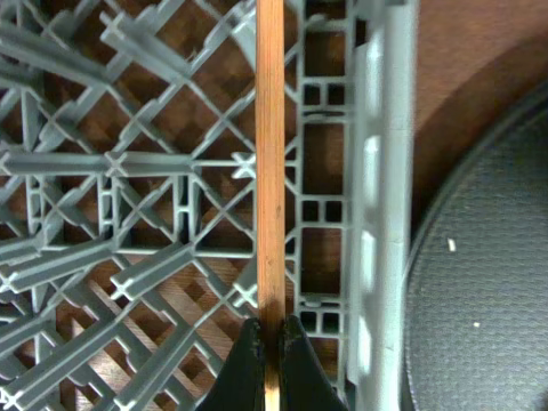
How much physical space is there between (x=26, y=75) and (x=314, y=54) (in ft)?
0.587

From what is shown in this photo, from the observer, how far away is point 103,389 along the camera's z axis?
24.6 cm

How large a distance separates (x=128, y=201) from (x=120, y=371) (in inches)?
4.95

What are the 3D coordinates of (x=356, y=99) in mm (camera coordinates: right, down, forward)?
(38, -49, 171)

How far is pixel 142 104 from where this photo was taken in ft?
0.786

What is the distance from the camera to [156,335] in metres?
0.255

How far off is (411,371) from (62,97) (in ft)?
0.949

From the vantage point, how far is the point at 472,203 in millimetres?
219

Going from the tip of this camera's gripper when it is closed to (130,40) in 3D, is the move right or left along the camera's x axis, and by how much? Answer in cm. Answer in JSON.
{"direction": "left", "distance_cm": 5.9}

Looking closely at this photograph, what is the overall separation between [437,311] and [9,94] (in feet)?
0.990

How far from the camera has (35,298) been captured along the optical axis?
246mm

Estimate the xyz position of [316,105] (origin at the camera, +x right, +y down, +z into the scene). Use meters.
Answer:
(0.025, -0.057, 0.213)

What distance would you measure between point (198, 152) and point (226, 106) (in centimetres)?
3.5

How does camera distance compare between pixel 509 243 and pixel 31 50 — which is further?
pixel 509 243

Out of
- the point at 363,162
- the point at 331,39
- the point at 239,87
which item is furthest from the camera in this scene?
the point at 239,87

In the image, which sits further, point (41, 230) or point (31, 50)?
point (41, 230)

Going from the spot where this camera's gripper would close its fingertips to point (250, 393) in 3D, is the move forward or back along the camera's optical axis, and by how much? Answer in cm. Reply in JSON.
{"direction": "back", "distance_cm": 3.5}

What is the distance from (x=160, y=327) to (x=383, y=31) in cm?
22.4

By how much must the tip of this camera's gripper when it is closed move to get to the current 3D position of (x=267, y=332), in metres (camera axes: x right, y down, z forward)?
(-0.001, -0.004, -0.009)

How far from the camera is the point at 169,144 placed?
23.3 cm

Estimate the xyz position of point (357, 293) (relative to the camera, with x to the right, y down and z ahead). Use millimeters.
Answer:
(37, 39, 165)

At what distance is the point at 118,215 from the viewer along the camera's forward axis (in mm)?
233

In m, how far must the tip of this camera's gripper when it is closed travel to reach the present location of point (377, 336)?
0.058

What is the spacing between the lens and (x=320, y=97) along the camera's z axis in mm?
212

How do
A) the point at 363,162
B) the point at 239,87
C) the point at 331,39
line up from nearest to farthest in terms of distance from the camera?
the point at 363,162 < the point at 331,39 < the point at 239,87

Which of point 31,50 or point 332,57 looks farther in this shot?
point 332,57

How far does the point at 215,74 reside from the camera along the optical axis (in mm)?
232
